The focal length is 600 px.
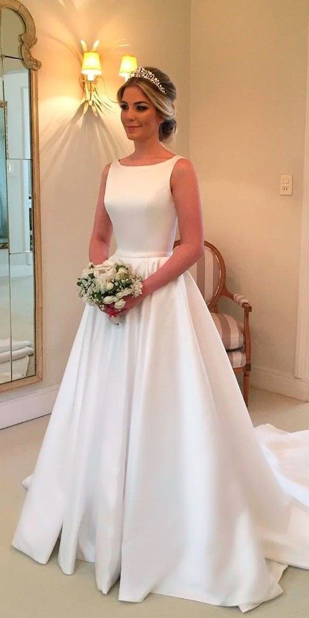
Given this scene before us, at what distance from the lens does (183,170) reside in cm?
211

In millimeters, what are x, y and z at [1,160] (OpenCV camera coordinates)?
(-812, -786, 3178)

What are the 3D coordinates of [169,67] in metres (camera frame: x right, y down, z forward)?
(0.10, -1.66, 4.11)

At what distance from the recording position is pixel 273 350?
411cm

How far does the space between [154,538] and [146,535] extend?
0.11 feet

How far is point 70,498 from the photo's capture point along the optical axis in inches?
84.7

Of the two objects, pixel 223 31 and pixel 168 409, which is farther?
pixel 223 31

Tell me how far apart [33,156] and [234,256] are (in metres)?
1.58

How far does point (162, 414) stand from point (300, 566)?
758mm

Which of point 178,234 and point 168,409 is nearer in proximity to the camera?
point 168,409

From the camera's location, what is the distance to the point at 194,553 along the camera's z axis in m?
2.02

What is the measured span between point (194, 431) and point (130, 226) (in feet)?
2.52

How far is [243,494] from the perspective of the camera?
2.13 metres

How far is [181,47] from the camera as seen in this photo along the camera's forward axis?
164 inches

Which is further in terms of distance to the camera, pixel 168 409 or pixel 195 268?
pixel 195 268

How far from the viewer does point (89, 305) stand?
2195 millimetres

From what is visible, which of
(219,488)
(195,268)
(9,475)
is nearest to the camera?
(219,488)

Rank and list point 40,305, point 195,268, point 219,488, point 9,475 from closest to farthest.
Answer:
1. point 219,488
2. point 9,475
3. point 40,305
4. point 195,268

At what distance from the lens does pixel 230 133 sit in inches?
161

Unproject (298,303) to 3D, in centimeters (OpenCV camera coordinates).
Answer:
(94, -4, 390)

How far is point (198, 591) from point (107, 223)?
1.38 m

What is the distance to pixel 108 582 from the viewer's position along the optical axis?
2018 mm

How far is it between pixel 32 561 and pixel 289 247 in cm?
252
